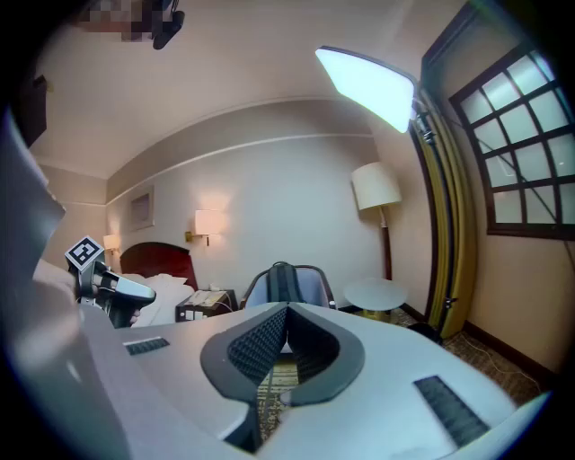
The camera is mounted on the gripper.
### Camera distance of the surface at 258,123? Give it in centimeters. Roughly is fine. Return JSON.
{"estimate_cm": 142}

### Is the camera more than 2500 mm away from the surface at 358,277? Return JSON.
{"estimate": false}

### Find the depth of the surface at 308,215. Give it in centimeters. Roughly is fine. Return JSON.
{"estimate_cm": 146}

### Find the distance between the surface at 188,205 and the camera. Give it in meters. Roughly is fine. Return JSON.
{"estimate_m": 1.49}

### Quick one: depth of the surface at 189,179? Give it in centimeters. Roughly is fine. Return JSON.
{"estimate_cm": 148}

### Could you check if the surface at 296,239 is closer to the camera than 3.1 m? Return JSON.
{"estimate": true}

